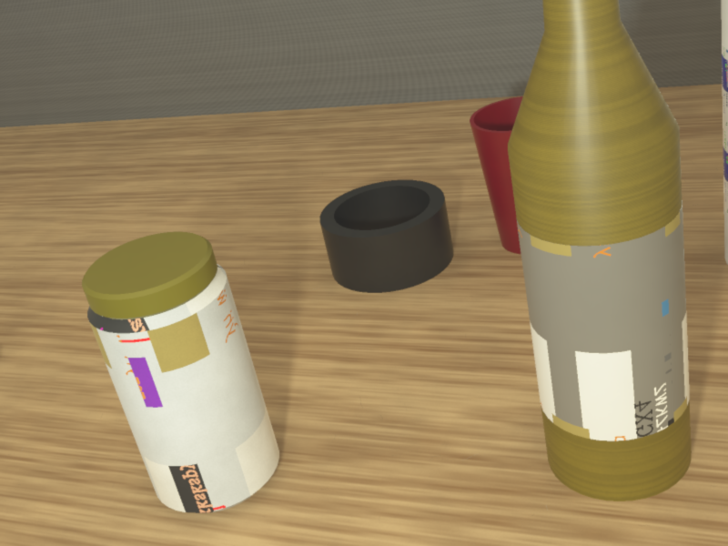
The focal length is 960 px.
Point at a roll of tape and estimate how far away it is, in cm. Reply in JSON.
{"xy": [391, 247], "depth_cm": 70.5}
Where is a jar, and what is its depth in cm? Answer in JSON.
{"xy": [182, 370], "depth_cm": 49.1}
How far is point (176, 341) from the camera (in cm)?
48.4
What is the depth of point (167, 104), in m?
1.209
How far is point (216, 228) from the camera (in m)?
0.887
